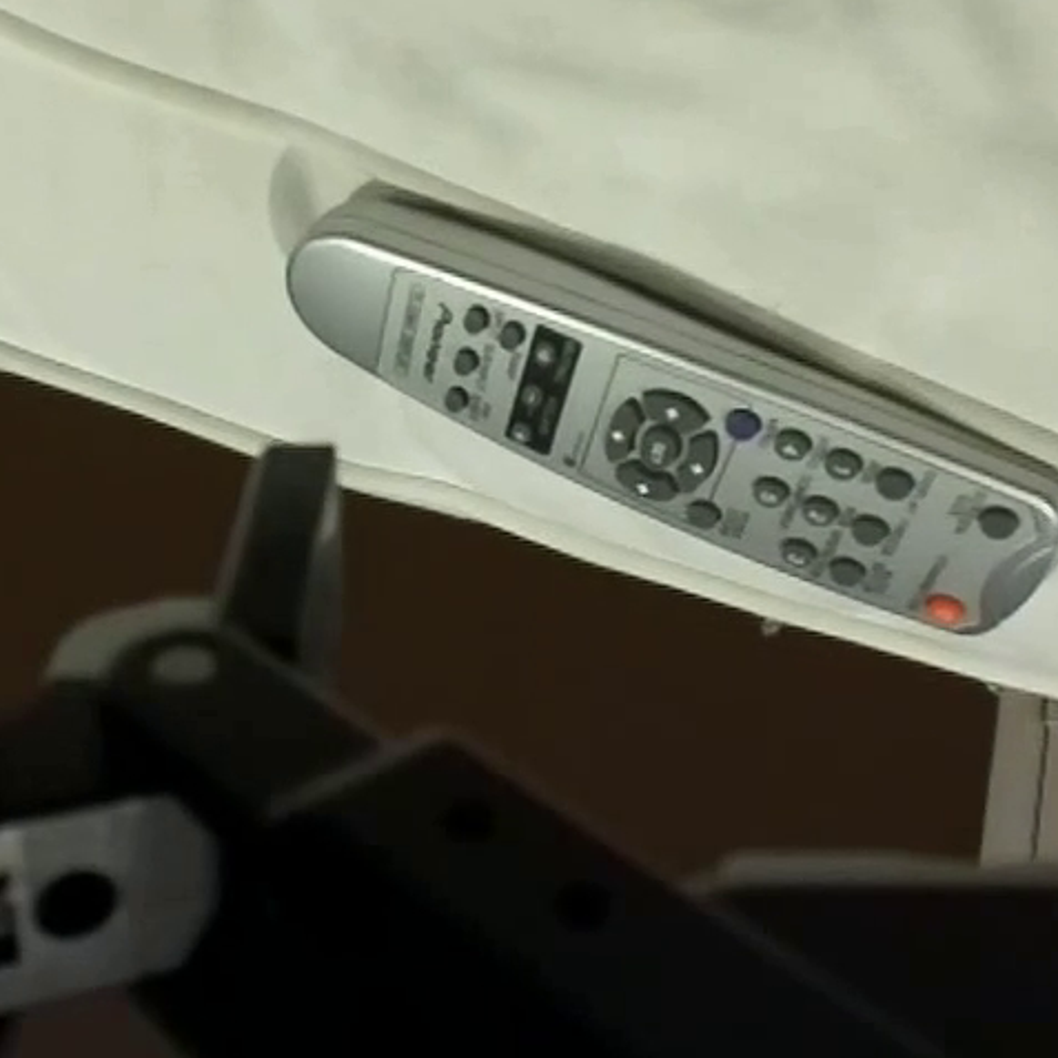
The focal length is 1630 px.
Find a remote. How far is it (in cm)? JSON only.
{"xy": [777, 460], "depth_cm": 32.6}
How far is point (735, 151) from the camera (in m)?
0.32
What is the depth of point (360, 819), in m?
0.09
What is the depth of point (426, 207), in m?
0.35
